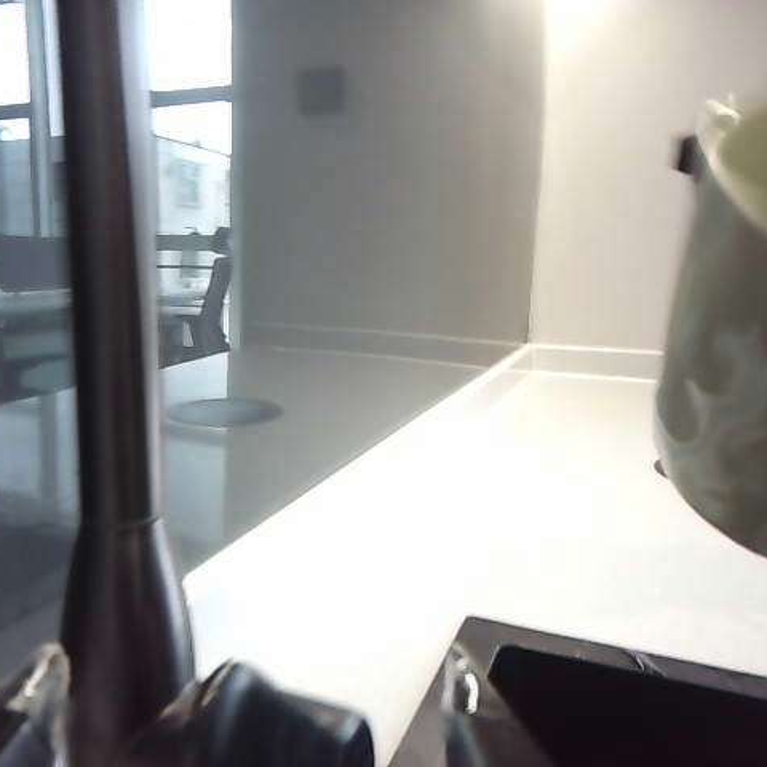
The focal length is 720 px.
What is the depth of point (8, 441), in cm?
28.6
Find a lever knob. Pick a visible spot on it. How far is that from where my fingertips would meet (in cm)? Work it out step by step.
Where the fingertips would meet: at (252, 676), depth: about 9.5 cm
Lever knob: at (277, 732), depth: about 14.7 cm
Forward = object depth - fingertip depth = 14.7 - 9.5 = 5.2 cm
Right of the fingertips: about 0.0 cm
Down from the fingertips: about 3.2 cm
Straight-line distance = sqrt(forward^2 + right^2 + down^2) = sqrt(5.2^2 + 0.0^2 + 3.2^2) = 6.1 cm
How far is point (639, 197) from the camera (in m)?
1.21
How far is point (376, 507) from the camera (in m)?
0.62
